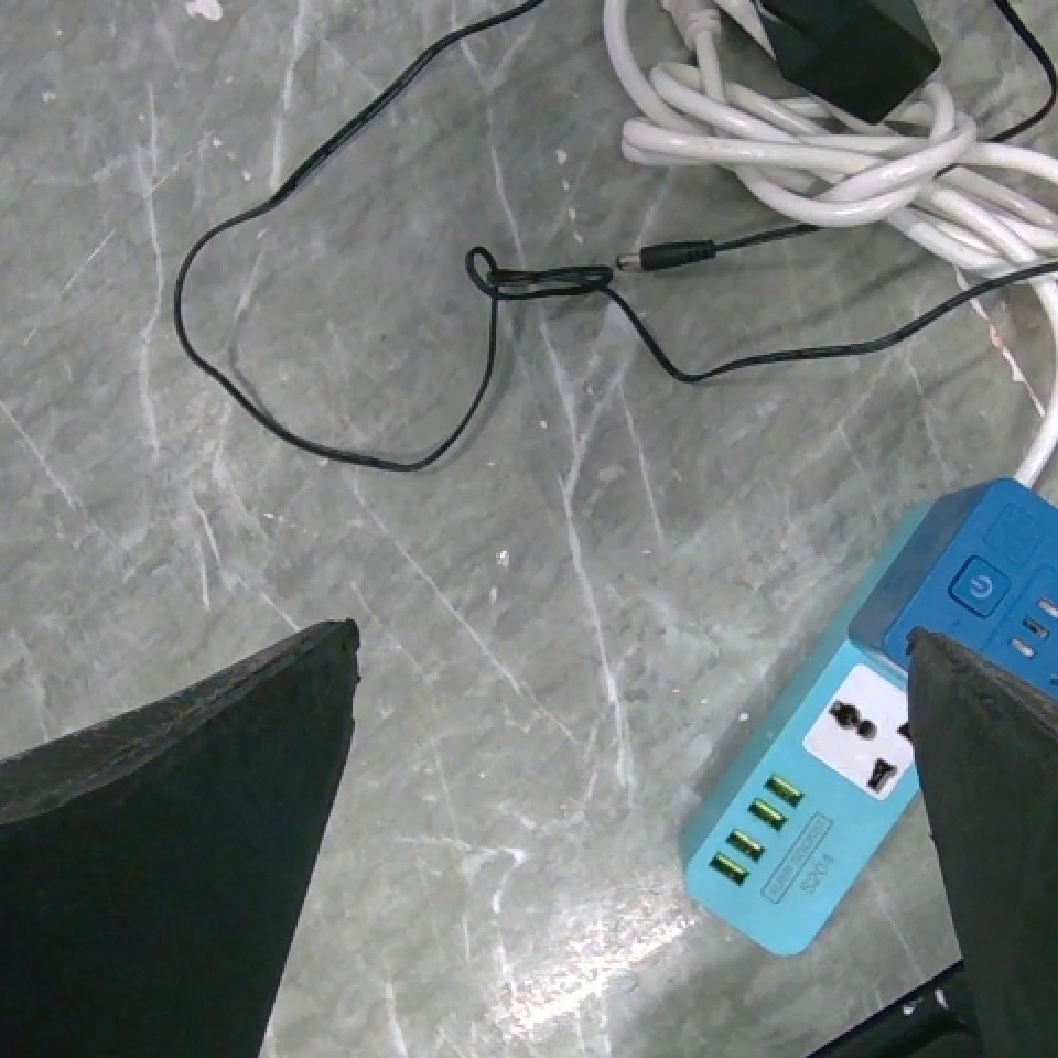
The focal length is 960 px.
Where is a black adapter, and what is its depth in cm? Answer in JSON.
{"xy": [854, 49], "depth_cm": 28.5}
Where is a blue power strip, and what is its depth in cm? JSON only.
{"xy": [997, 574], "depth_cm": 25.1}
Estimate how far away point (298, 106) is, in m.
0.34
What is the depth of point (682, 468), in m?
0.34
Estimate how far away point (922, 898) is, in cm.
34.3
